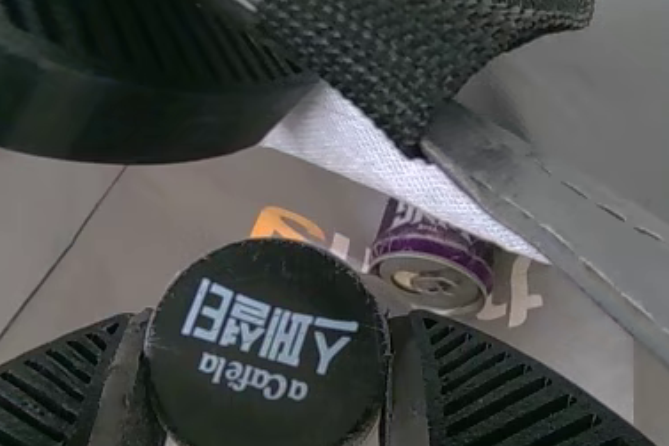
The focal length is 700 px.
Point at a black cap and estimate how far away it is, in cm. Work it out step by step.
Pixel: (268, 336)
Edges: (165, 297), (374, 422)
Apparent size = sqrt((374 - 165)^2 + (422 - 297)^2) = 244 px
Physical size ≈ 3.7 cm
Depth = focal length * physical size / apparent size = 700 * 3.7 / 244 = 10.6 cm
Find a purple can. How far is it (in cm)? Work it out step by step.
Pixel: (437, 265)
Edges: (377, 238), (489, 292)
Apparent size = sqrt((489 - 377)^2 + (292 - 238)^2) = 124 px
Physical size ≈ 5.3 cm
Depth = focal length * physical size / apparent size = 700 * 5.3 / 124 = 29.9 cm
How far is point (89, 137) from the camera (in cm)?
11.5
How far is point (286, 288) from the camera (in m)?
0.108
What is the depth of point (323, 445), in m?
0.102
